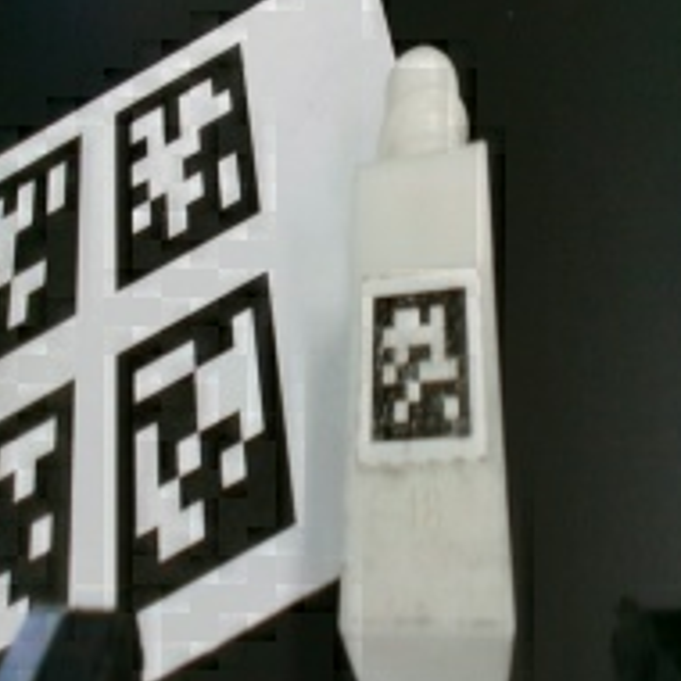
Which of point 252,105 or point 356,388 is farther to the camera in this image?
point 252,105

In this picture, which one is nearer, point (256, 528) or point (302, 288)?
point (256, 528)

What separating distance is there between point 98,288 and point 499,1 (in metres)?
0.14

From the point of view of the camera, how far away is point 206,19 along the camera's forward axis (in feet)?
0.69

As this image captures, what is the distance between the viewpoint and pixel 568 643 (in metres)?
0.12

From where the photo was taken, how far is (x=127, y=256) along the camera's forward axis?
0.592 ft

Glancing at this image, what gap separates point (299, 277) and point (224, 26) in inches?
2.98

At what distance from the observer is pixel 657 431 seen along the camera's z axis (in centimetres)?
13.0

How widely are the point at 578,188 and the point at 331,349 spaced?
0.07 m

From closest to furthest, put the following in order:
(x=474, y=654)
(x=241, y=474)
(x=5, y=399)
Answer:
(x=474, y=654) → (x=241, y=474) → (x=5, y=399)

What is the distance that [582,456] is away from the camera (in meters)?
0.13

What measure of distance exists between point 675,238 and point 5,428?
0.19 m

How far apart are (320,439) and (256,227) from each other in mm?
48

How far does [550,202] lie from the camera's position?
155 millimetres

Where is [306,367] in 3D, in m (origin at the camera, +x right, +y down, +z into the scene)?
(-0.009, 0.004, 0.154)

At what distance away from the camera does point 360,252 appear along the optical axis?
0.411ft

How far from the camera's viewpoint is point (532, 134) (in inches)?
6.46

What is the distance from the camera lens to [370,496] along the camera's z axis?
0.11m

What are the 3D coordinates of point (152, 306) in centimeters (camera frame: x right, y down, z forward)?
(-5.7, -0.6, 17.2)

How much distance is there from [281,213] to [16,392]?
86 millimetres

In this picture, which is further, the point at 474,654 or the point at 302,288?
the point at 302,288

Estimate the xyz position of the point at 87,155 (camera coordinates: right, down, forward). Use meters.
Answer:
(-0.089, -0.036, 0.200)

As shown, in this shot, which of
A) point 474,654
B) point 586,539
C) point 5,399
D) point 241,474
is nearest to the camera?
point 474,654
